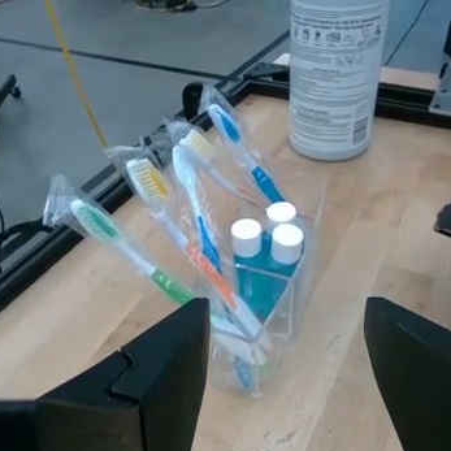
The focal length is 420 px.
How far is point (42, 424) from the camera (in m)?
0.036
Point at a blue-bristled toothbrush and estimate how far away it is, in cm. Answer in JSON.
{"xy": [183, 169], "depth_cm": 30.1}
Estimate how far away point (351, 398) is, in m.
0.308
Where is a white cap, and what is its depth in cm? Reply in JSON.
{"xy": [287, 234], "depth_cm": 29.4}
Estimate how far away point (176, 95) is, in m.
2.653
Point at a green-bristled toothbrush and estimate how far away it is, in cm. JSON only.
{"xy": [94, 220], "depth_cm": 25.4}
